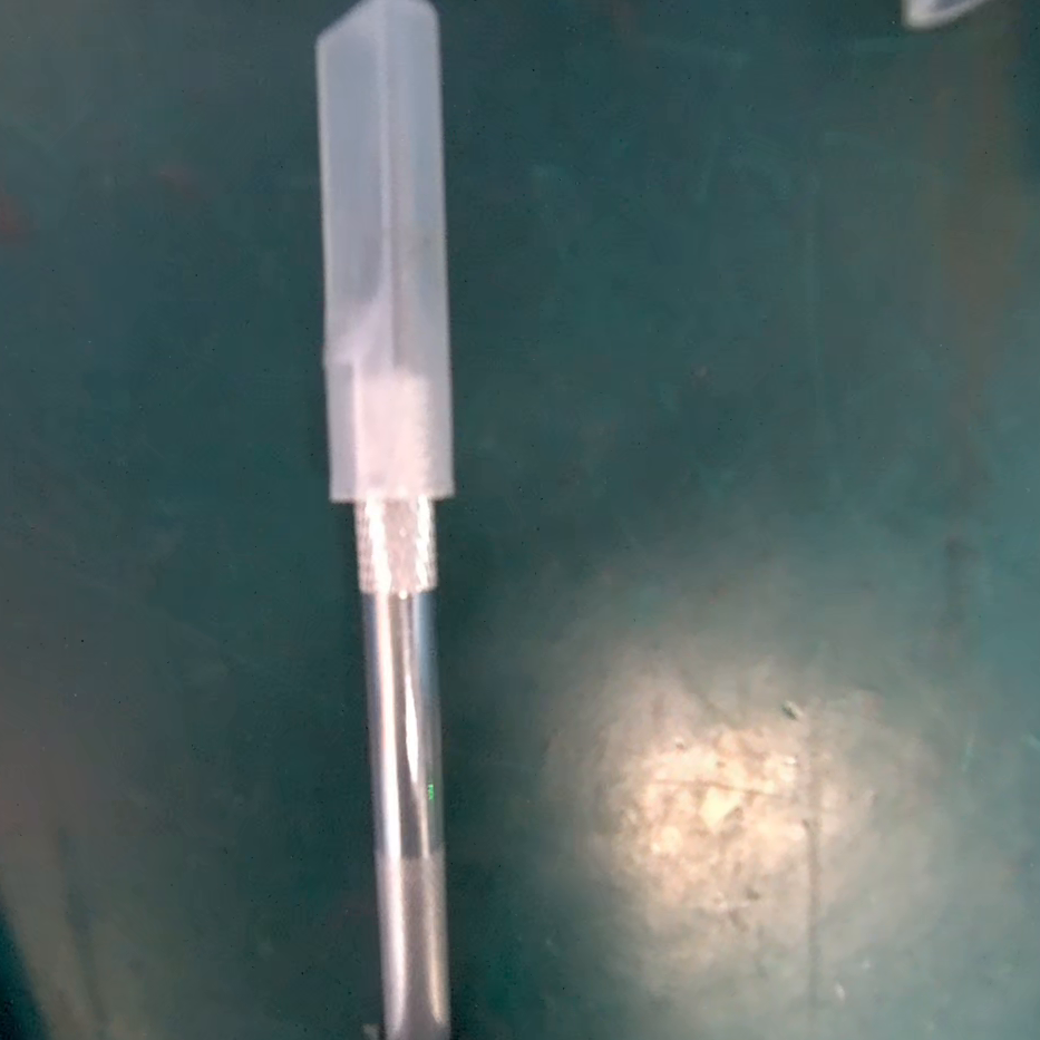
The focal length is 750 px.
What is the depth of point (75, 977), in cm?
9.5
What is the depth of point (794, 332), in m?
0.08
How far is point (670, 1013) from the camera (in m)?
0.09
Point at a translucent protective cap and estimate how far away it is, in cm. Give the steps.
Location: (377, 55)
Edge pixels: (323, 245), (445, 241)
Size in the image = √((445 - 323)² + (245 - 241)²) = 122 px
Real size ≈ 1.2 cm
Depth = focal length × real size / size in the image = 750 × 1.2 / 122 = 7.4 cm
